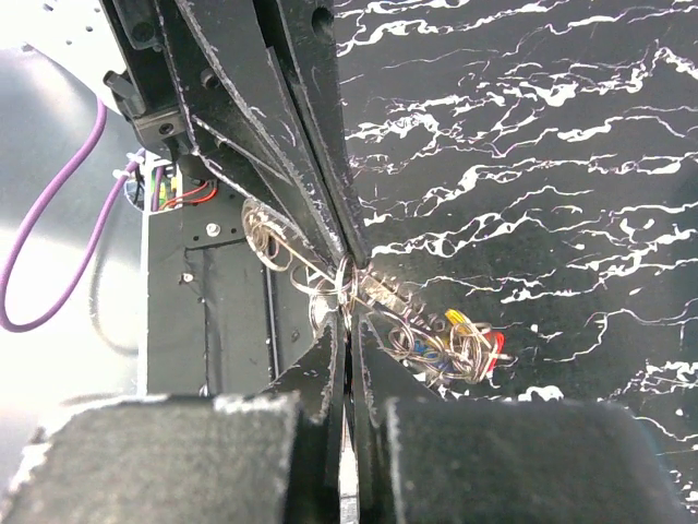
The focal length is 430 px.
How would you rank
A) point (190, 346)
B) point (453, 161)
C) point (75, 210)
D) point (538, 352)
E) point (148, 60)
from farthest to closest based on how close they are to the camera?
point (75, 210), point (453, 161), point (190, 346), point (538, 352), point (148, 60)

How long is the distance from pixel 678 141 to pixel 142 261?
0.553 metres

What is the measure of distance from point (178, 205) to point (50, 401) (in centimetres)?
22.5

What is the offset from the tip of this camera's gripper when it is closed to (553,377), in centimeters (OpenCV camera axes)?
(17.1, 7.4, 21.1)

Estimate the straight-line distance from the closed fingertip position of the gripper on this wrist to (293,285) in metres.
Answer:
0.273

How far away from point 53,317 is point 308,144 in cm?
42.6

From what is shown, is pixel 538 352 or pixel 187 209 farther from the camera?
pixel 187 209

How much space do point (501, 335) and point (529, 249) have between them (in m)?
0.087

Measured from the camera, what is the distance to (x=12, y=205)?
486mm

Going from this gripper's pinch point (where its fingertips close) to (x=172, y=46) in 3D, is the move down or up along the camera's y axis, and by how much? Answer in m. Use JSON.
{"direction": "up", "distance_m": 0.084}

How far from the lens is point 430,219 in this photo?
1.377ft

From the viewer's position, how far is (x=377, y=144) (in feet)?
1.493

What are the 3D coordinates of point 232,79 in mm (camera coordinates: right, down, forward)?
(-33, -52, 118)

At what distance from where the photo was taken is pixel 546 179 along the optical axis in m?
0.419

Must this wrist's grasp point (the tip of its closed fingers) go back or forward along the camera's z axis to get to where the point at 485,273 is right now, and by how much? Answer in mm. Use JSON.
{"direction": "forward", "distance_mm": 247}

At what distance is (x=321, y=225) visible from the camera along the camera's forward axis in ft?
0.474

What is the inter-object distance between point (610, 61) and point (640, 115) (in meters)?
0.073

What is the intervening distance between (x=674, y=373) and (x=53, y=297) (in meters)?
0.588

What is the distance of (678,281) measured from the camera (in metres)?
0.373

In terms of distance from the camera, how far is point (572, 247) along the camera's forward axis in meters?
0.394

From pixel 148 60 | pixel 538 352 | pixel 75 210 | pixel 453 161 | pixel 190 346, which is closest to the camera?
pixel 148 60

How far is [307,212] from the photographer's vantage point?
14.6 centimetres

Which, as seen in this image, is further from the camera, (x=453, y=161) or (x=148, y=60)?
(x=453, y=161)

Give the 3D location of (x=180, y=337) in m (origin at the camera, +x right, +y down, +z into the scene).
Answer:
(-0.165, 0.068, 0.407)

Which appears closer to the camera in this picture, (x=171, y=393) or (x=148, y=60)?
(x=148, y=60)

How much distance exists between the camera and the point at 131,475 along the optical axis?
1.18 inches

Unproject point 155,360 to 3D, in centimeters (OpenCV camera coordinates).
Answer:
(-18.7, 8.9, 40.2)
